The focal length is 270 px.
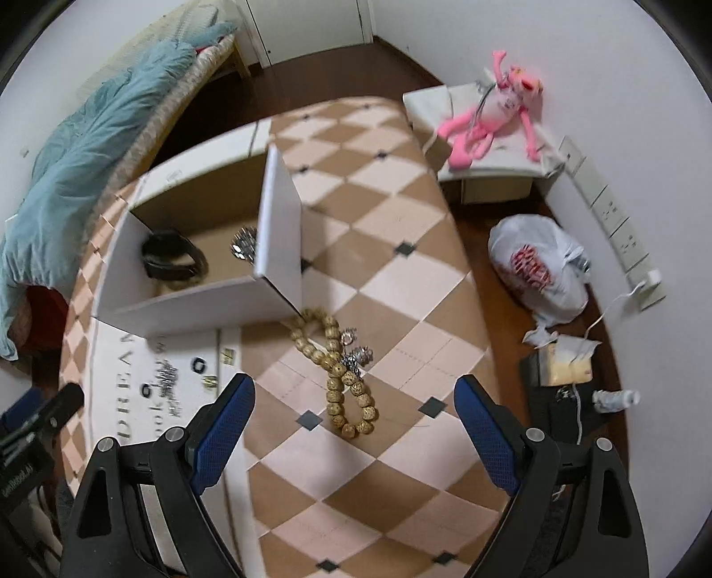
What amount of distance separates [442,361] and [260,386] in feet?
0.433

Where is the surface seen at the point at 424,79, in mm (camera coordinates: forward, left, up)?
(1097, -390, 1220)

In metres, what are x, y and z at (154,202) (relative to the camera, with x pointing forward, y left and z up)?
(0.205, 0.196, 0.098)

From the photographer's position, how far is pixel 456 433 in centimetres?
15.7

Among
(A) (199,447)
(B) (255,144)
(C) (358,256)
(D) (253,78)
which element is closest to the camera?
(A) (199,447)

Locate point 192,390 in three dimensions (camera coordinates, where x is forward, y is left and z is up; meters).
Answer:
(0.195, 0.136, -0.074)

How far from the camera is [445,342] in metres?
0.181

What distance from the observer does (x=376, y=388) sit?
178 mm

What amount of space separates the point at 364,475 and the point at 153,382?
0.206 m

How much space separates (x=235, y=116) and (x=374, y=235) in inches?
62.76

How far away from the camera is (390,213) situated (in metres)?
0.227

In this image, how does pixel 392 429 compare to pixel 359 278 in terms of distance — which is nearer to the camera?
pixel 392 429

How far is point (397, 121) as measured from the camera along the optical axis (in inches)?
11.05

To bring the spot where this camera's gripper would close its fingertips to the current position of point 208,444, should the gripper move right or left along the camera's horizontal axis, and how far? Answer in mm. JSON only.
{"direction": "left", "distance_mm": 45}

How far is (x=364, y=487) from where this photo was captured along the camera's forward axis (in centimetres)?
15.3

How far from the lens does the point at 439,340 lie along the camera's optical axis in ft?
0.599

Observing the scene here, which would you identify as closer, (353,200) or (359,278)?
(359,278)

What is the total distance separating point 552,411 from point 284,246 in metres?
0.665

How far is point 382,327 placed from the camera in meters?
0.192

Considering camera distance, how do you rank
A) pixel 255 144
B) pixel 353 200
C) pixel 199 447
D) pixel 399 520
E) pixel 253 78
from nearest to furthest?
pixel 199 447 → pixel 399 520 → pixel 353 200 → pixel 255 144 → pixel 253 78

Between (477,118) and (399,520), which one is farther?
(477,118)

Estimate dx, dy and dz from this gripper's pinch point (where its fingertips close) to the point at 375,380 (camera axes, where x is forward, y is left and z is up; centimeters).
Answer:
(5.0, -1.4, -1.6)

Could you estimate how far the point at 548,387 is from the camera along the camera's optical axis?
0.503 metres

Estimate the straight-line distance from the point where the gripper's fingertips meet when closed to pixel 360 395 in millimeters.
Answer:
48

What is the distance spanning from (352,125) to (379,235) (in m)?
0.179

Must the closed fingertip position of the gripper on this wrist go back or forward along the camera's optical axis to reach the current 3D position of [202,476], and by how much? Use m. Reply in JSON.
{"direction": "back", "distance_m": 0.070}

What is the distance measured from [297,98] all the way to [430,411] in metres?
1.612
